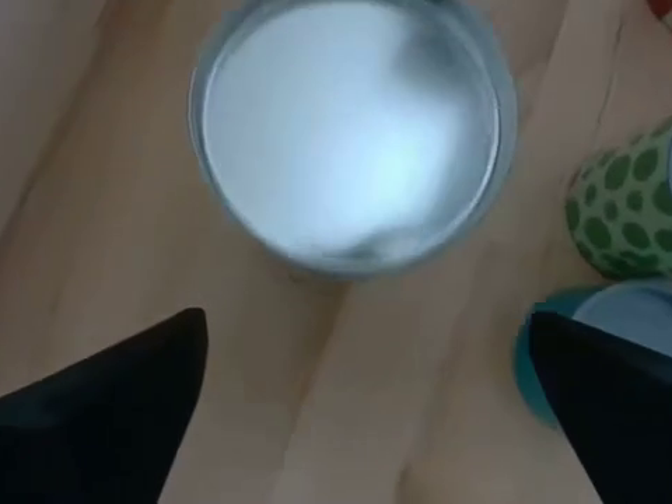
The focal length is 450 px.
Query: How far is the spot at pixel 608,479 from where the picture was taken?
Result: That's 0.081 m.
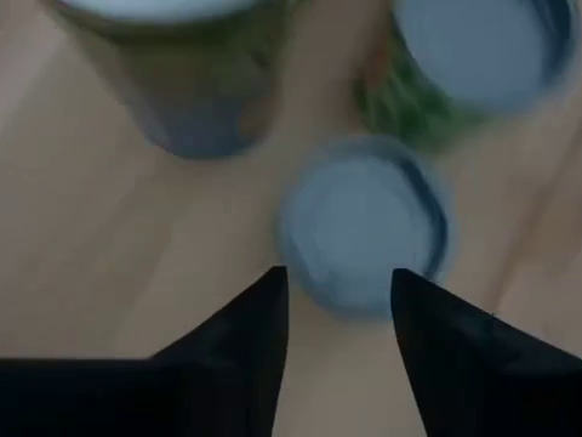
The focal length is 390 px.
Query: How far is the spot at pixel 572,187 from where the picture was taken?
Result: That's 0.342 m.
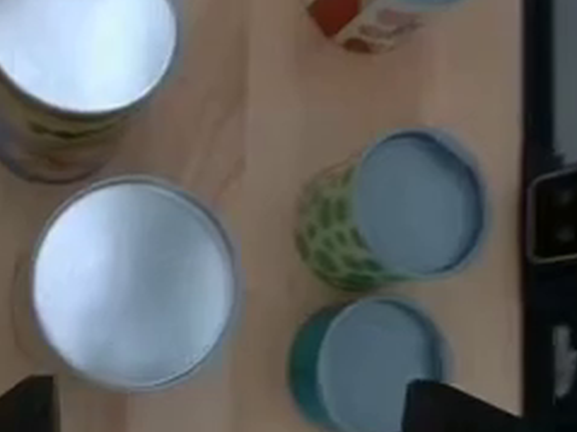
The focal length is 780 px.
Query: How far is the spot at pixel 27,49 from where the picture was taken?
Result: That's 0.240 m.
